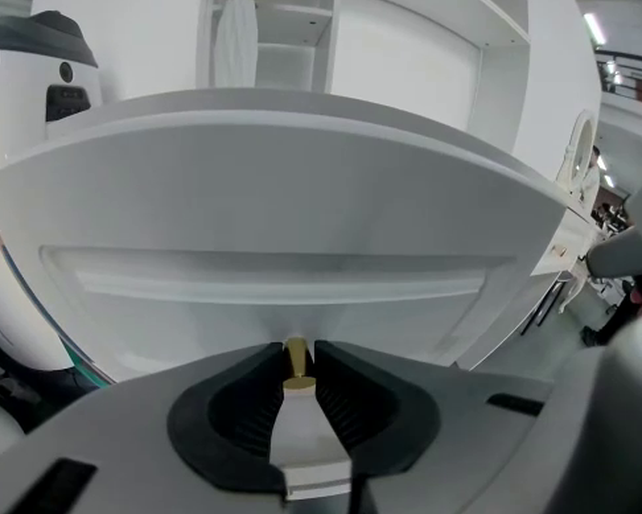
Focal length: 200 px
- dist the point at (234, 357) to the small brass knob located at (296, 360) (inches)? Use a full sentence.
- The estimated distance from the small brass knob located at (296, 360) to the point at (234, 357) is 1.4 in.
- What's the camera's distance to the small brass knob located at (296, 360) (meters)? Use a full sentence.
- In this image, the depth of the small brass knob located at (296, 360) is roughly 0.100 m.
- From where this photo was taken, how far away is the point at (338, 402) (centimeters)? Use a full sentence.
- The range from the camera to the point at (338, 402) is 8.1 cm.
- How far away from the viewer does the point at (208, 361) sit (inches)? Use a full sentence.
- Looking through the camera, the point at (208, 361) is about 2.7 in away.
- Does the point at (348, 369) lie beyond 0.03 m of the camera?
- yep
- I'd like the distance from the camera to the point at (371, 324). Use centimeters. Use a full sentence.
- Measured from the camera, the point at (371, 324) is 11.8 cm away.
